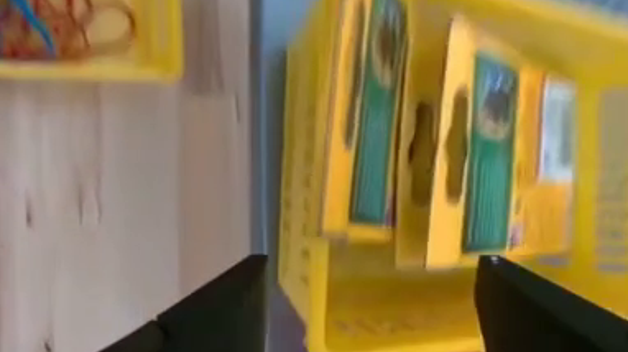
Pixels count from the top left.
[request] how far do the fingers have to go forward to get to the yellow basket seen at x=385, y=316
[reply] 1.7 inches
[request] how much up/down does the arm need to go, in the gripper frame, to face the yellow basket seen at x=385, y=316 straight on
[reply] down: 1.5 inches
[request] sideways offset the yellow basket seen at x=385, y=316 vs gripper
[reply] right: 0.4 inches
